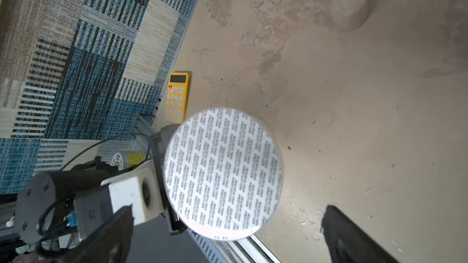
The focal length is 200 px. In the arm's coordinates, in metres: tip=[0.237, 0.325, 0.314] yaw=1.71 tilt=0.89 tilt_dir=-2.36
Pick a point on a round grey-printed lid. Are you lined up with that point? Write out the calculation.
Round grey-printed lid: pixel (222, 173)
Where the gripper would land if it went straight down: (263, 204)
Gap right in the image ≈ -0.023 m
Gap up in the image ≈ 0.017 m
Image right, in the arm's axes = (cos(yaw), sin(yaw)) = (cos(1.71), sin(1.71)) = (-0.139, 0.990)
Image up, in the arm's axes = (-sin(yaw), cos(yaw)) = (-0.990, -0.139)
Move = gap right × image right + gap up × image up = -0.023 × (-0.139, 0.990) + 0.017 × (-0.990, -0.139) = (-0.014, -0.025) m
Target = tip + move = (0.237, 0.325) + (-0.014, -0.025) = (0.223, 0.300) m
Length of the move = √((-0.014)² + (-0.025)²) = 0.029 m
Lined up (within 0.02 m)? 0.029 ≥ 0.02, so no
